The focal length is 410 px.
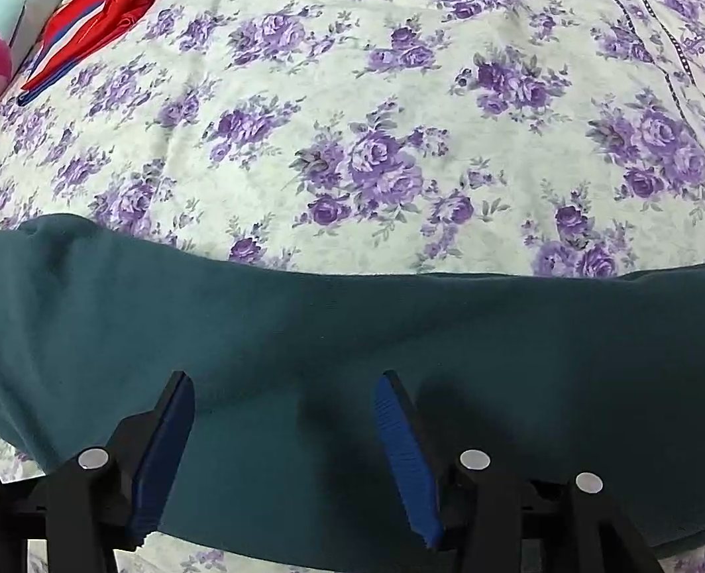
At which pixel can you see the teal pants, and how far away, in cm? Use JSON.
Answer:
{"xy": [284, 357], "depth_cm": 16.9}

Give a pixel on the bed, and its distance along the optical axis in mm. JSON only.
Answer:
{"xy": [417, 125], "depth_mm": 199}

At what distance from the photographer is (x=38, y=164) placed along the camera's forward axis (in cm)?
29.5

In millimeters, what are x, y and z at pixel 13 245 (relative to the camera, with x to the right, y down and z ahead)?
(-233, -28, 211)

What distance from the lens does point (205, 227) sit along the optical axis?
212 mm

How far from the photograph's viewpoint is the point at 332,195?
0.198 metres

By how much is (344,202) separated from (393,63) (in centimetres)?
9.9

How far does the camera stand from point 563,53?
0.193 m

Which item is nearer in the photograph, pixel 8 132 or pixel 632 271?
pixel 632 271

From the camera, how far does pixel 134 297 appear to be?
195 mm

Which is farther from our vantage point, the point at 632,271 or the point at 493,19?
the point at 493,19

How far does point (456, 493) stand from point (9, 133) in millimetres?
570

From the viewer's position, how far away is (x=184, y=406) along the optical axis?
4.11 inches

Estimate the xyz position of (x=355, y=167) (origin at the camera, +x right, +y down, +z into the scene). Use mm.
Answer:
(2, -59, 200)

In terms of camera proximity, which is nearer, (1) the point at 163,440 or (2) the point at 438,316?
(1) the point at 163,440

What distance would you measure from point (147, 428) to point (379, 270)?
0.392 feet

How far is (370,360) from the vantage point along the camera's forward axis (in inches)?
6.31

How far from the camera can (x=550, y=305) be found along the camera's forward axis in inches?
5.89

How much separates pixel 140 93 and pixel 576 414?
36.3cm
